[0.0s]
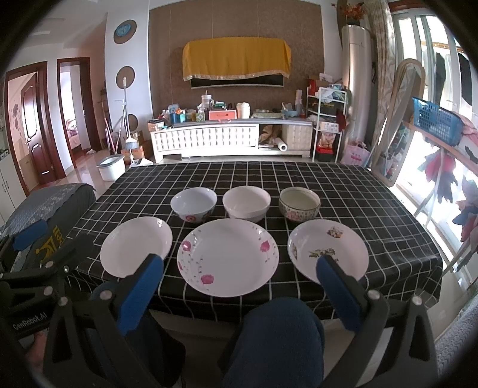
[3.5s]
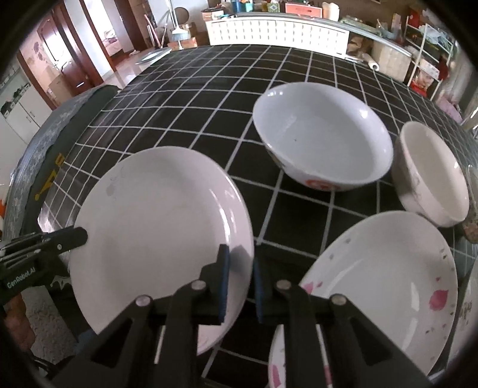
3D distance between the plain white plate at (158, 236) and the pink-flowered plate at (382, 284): 19.2 centimeters
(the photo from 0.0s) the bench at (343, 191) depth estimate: 57.0 centimeters
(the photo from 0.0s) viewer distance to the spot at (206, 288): 28.6 centimeters
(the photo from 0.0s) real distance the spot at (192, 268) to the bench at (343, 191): 54.4 centimeters
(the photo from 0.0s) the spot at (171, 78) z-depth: 169.9 centimeters
